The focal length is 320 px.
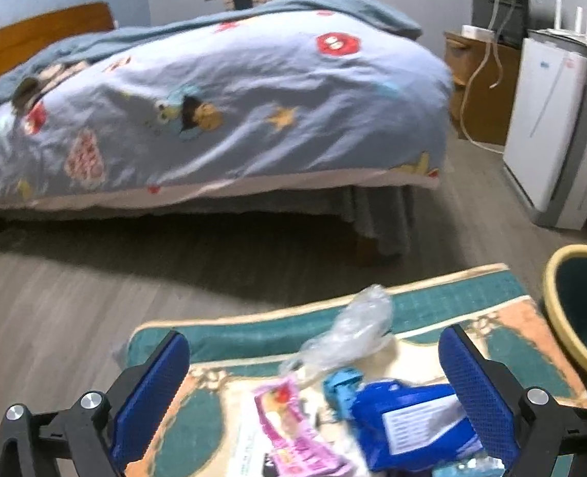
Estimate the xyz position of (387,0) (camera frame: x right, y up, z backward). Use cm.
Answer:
(79.4, 214.6, -216.0)

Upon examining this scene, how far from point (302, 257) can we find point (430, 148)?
0.424 meters

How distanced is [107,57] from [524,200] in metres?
1.500

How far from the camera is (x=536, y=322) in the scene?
0.997ft

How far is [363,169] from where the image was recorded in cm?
48.5

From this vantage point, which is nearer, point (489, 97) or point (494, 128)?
point (489, 97)

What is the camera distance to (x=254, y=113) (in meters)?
0.527

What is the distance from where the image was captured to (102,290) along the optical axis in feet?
2.414

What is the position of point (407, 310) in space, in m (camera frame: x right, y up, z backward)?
(0.135, -0.086, -0.353)

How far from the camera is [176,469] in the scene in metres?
0.231

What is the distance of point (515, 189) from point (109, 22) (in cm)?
310.0

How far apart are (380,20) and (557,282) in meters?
0.638

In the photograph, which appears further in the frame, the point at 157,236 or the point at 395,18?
the point at 157,236

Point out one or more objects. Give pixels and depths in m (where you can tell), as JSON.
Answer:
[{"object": "clear plastic bag", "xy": [351, 327]}, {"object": "blue quilt", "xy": [213, 111], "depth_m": 0.547}, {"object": "pink wrapper", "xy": [297, 435], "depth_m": 0.227}, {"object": "blue pouch", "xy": [413, 422], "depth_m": 0.196}]

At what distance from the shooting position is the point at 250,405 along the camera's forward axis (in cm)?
26.9

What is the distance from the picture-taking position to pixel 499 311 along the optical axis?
1.082 ft

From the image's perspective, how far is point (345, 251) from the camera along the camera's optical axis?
782 millimetres

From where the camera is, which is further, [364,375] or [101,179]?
[101,179]
